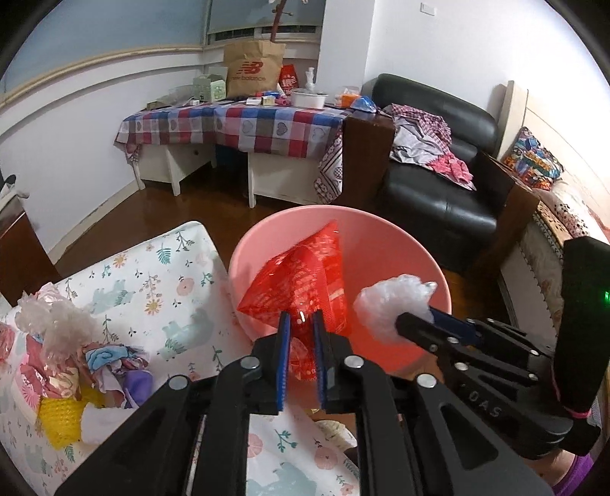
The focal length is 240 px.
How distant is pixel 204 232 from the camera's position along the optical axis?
279mm

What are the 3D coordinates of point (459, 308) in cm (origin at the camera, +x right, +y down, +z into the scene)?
(66.6, 20.8, 82.7)

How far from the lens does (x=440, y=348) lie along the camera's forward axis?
0.385 feet

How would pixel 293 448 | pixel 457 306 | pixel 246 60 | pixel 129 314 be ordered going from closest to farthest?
pixel 293 448
pixel 129 314
pixel 457 306
pixel 246 60

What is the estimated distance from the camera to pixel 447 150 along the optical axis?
0.939 metres

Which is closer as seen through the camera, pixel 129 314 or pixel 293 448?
pixel 293 448

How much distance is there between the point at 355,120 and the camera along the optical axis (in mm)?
703

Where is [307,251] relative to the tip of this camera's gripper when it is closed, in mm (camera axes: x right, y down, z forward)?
(3, -40, 16)

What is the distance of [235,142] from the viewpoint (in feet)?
2.953

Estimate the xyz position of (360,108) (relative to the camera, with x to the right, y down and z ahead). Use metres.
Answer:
(0.266, -0.706, 0.917)

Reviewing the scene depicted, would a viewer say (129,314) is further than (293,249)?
Yes

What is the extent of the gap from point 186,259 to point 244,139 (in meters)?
0.820

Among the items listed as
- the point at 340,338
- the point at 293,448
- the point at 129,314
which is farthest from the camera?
the point at 129,314

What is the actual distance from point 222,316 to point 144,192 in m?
1.533

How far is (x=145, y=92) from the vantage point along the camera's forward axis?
0.975 meters

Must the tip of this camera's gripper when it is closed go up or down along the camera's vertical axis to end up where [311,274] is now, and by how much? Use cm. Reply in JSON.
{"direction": "up", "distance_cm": 2.6}

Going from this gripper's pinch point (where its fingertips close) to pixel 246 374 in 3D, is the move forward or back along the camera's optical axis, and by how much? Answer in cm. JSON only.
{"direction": "back", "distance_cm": 5.9}

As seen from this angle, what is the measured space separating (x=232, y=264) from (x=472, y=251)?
1.037 m

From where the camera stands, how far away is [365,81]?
1.099 metres

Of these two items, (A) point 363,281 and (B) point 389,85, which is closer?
(A) point 363,281

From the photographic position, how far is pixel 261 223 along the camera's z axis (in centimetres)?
25.3

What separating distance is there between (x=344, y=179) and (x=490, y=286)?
93.0cm

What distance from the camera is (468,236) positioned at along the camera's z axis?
0.801m

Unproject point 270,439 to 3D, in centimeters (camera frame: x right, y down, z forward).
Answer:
(-2.4, 13.2, 13.4)

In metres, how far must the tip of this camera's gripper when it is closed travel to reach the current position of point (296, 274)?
0.026

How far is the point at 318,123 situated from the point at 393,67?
0.839 m

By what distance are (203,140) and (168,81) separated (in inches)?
33.69
